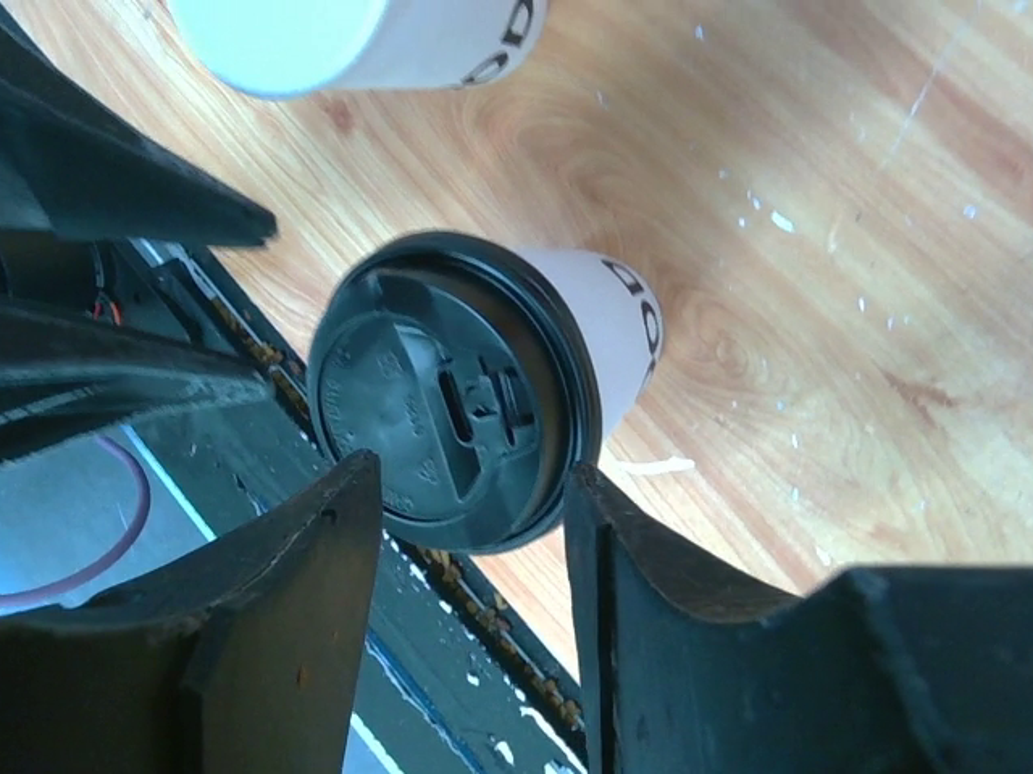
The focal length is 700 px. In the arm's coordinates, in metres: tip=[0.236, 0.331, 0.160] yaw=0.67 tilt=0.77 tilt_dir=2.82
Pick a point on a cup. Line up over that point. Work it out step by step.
Cup: at (284, 49)
Where the gripper would land: (515, 438)
Offset right in the image ~ -0.072 m
Offset up in the image ~ 0.096 m
Image right, in the arm's axes = (cos(yaw), sin(yaw)) = (cos(0.67), sin(0.67)) = (0.784, 0.621)
Image up, in the arm's axes = (-sin(yaw), cos(yaw)) = (-0.621, 0.784)
Move = offset right * image right + offset up * image up = -0.072 * (0.784, 0.621) + 0.096 * (-0.621, 0.784) = (-0.116, 0.031) m
Goal = tip + move = (0.236, 0.331) + (-0.116, 0.031) = (0.120, 0.362) m
Distance to move = sqrt((-0.116)**2 + 0.031**2) = 0.120 m
Already lined up (within 0.02 m)? 0.120 >= 0.02, so no
